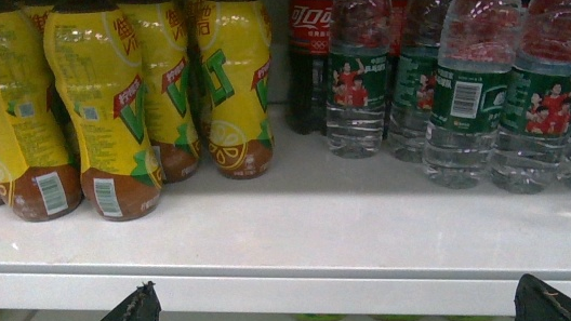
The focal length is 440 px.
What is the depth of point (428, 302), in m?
0.331
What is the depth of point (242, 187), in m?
0.439
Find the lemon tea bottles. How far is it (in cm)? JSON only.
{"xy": [103, 99], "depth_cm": 32.5}
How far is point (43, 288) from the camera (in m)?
0.331
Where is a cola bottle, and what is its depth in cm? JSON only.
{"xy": [310, 43], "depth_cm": 49.0}
